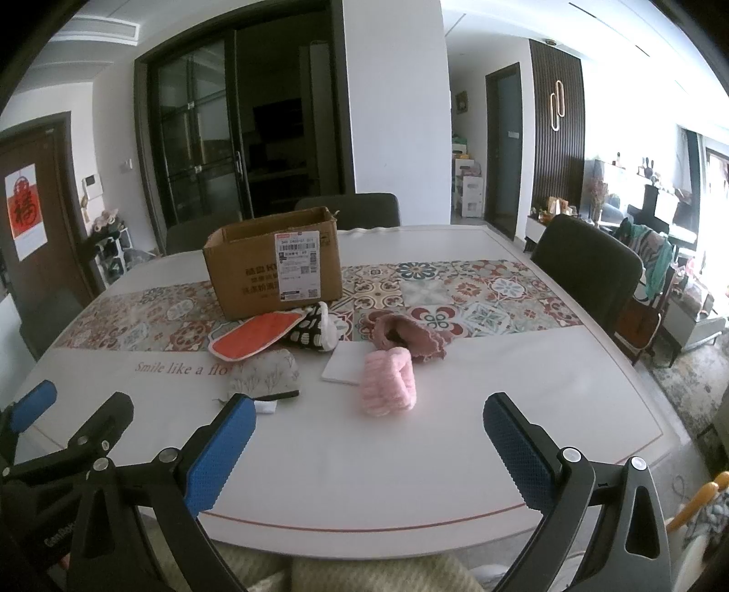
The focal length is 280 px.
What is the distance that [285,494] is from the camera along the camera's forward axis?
23.1 centimetres

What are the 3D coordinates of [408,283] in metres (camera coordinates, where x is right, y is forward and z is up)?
(0.082, 0.574, 0.063)

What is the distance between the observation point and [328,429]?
0.985 feet

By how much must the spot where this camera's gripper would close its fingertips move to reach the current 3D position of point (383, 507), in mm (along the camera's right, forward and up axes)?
(13, 90, -146)

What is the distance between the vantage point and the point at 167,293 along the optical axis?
24.84 inches

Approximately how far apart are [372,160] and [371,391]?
1.555 m

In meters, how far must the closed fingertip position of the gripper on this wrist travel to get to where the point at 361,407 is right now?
0.211

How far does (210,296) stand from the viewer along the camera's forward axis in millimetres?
592

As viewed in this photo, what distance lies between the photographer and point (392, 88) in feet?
4.053

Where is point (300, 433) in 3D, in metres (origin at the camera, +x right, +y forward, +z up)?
(-0.079, 0.297, -0.138)

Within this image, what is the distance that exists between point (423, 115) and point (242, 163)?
47.08 inches

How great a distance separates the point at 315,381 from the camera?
0.364m

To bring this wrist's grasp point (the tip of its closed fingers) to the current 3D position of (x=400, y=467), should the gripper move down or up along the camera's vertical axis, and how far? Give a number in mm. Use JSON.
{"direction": "down", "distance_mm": 120}

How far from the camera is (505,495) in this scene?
211mm

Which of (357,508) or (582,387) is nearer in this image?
(357,508)

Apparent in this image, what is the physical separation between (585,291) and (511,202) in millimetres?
3012

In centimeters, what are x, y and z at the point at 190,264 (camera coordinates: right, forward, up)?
(-60.6, 80.5, 16.8)

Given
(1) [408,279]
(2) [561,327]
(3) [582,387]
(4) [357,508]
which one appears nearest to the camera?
(4) [357,508]

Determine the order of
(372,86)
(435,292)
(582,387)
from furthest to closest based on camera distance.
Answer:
(372,86) > (435,292) > (582,387)

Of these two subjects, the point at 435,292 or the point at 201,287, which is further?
the point at 201,287

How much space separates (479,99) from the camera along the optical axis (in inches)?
106.81

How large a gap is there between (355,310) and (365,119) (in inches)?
55.29

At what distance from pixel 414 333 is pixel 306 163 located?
1.724 metres

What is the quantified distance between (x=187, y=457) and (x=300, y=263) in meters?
0.433

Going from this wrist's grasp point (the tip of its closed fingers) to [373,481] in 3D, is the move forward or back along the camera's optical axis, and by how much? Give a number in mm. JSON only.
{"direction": "forward", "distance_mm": 116}

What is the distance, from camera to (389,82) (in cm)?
121.5

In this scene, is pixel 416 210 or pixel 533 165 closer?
pixel 416 210
